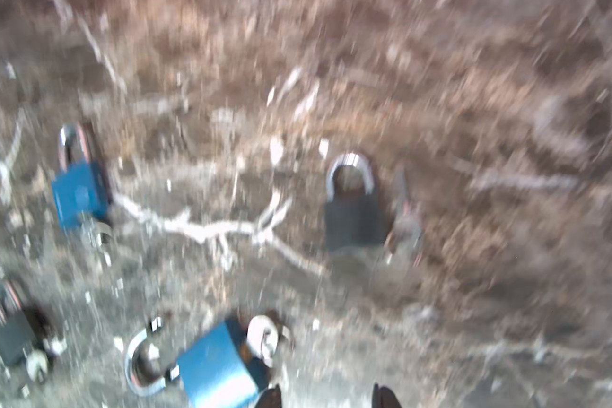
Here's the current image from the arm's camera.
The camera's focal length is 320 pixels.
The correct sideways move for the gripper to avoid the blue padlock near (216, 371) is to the right.
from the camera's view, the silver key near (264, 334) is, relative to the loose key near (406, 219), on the left.
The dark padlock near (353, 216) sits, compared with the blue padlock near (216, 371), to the right in the photo.
